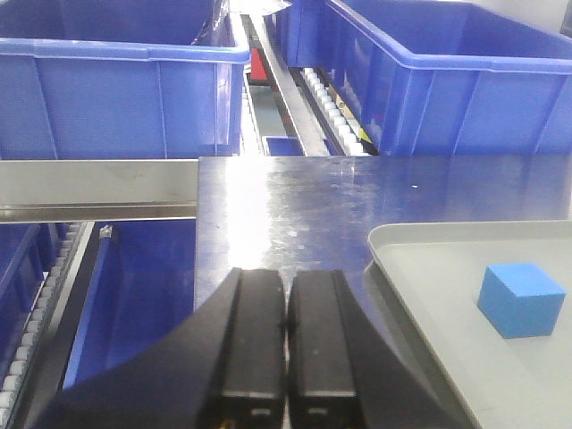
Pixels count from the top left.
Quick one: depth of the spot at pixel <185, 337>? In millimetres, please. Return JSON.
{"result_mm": 81}
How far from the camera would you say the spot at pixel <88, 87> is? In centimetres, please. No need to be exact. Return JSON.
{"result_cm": 53}
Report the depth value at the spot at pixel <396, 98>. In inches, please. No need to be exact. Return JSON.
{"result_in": 24}
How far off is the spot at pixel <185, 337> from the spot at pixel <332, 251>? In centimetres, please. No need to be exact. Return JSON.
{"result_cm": 32}
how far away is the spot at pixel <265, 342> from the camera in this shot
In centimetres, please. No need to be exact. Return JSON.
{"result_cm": 9}
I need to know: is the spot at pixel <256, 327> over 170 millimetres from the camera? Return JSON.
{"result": false}
